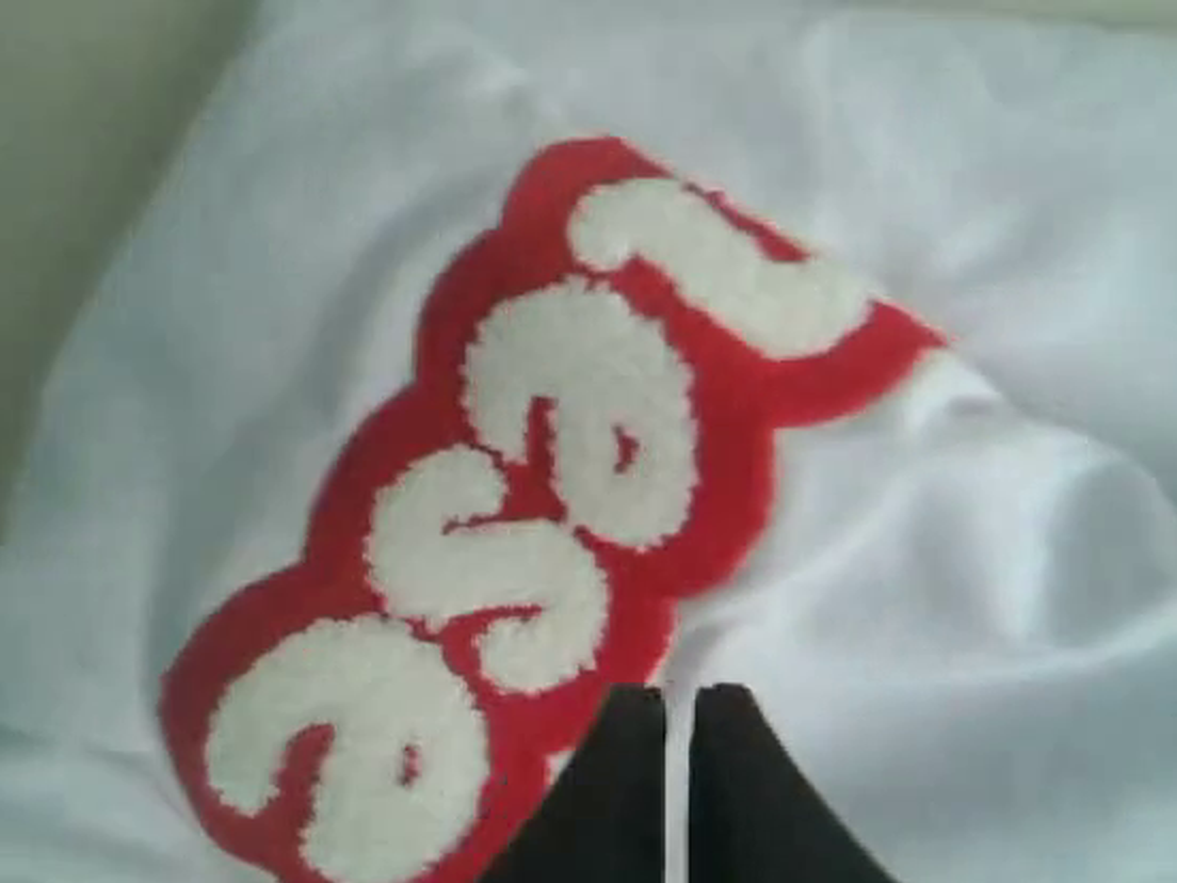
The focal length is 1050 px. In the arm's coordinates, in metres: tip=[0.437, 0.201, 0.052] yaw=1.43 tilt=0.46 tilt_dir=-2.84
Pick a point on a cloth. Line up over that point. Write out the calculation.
Cloth: at (1105, 536)
Spot straight below the gripper: (746, 669)
Offset right in the image ≈ 0.061 m
Offset up in the image ≈ 0.026 m
Image right, in the arm's axes = (cos(yaw), sin(yaw)) = (cos(1.43), sin(1.43)) = (0.140, 0.990)
Image up, in the arm's axes = (-sin(yaw), cos(yaw)) = (-0.990, 0.140)
Move = offset right × image right + offset up × image up = 0.061 × (0.140, 0.990) + 0.026 × (-0.990, 0.140) = (-0.017, 0.064) m
Goal = tip + move = (0.437, 0.201) + (-0.017, 0.064) = (0.420, 0.265) m
Length of the move = √((-0.017)² + 0.064²) = 0.066 m
Lined up to begin with (within 0.02 m)? 0.066 ≥ 0.02, so no
